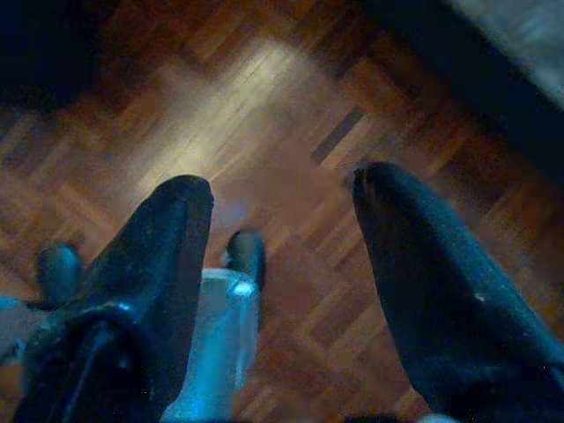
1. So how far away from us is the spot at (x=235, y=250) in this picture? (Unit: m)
The camera is 0.625 m from the spot at (x=235, y=250).
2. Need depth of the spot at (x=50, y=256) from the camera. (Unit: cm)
62.3 cm, roughly.
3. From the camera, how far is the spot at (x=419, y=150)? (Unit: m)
Around 0.644 m.
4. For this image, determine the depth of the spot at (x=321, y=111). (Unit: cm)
Roughly 63.0 cm.
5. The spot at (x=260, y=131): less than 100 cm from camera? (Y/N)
Y
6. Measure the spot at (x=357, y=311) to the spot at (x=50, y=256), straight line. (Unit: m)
They're about 0.566 m apart.
